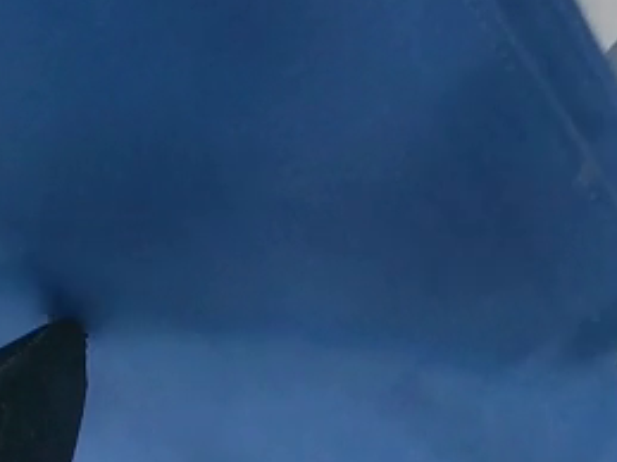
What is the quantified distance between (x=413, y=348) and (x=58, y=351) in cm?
6.0

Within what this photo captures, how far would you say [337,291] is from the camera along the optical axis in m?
0.155

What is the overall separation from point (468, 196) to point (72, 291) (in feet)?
0.213

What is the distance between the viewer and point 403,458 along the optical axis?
17.9 cm

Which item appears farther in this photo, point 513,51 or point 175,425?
point 175,425

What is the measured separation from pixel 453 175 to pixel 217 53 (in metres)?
0.040

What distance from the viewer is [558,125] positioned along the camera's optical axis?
141 millimetres

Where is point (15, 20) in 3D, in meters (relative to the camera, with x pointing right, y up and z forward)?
(-0.039, 0.028, 0.128)

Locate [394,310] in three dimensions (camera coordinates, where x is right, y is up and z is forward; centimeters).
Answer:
(1.5, -1.3, 15.8)

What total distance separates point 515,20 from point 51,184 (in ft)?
0.237

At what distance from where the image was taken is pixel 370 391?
168 mm

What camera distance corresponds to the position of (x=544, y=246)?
0.500 feet

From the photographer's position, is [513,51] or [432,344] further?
[432,344]

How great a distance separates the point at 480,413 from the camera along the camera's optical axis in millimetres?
173

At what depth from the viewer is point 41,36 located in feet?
0.425

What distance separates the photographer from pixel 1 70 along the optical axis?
0.434ft

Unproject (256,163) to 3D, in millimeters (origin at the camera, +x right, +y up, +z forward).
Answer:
(-8, 10, 141)

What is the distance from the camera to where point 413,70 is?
0.134 m

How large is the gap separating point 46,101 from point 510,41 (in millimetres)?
67

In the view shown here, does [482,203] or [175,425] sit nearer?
[482,203]
